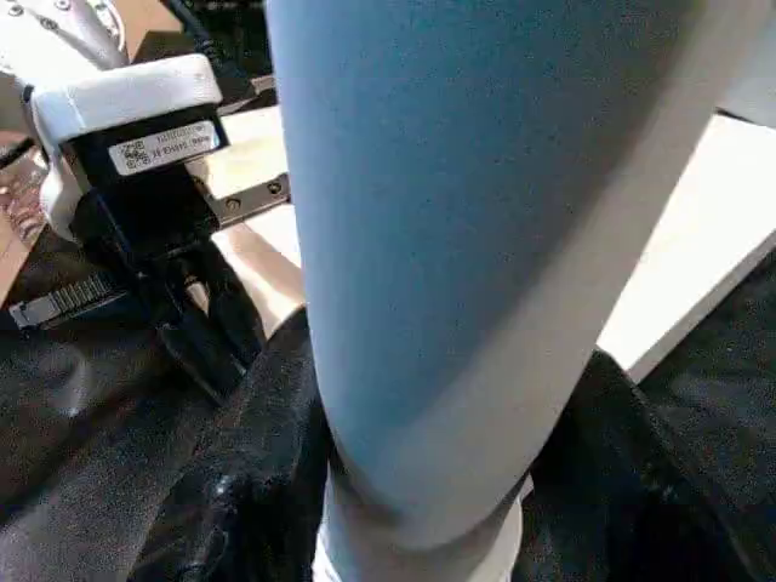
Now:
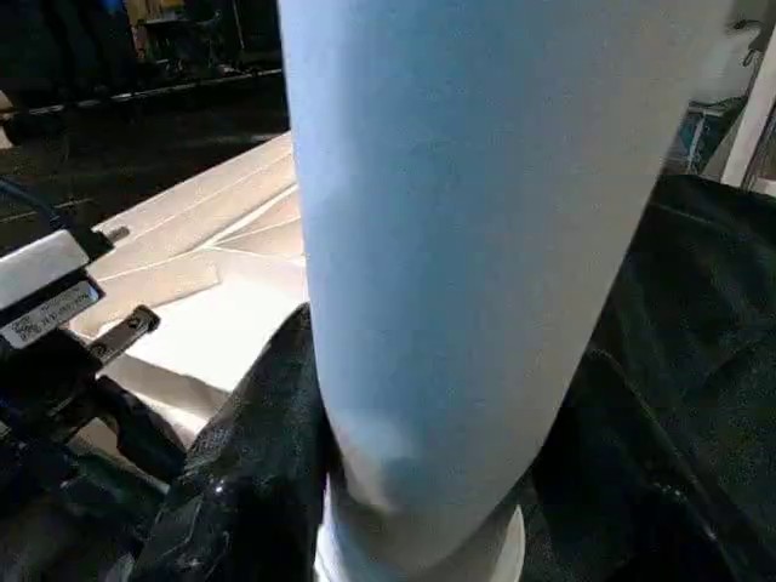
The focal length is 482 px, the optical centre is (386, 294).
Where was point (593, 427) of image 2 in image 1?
on the gripper
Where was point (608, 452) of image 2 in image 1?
on the gripper
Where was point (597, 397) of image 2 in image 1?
on the gripper
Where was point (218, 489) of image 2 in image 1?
on the gripper
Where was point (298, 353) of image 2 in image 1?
on the gripper
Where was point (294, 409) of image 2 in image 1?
on the gripper
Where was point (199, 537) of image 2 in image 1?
on the gripper
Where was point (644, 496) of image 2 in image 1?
on the gripper
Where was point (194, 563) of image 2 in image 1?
on the gripper
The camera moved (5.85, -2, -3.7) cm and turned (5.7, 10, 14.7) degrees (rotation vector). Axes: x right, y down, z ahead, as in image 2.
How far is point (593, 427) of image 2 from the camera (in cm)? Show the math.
Same point in image 1: it moves with the camera, so can't triangulate
Depth by eye ~ 7.2 cm
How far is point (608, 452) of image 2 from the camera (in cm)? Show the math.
Same point in image 1: it moves with the camera, so can't triangulate
Depth by eye ~ 6.9 cm
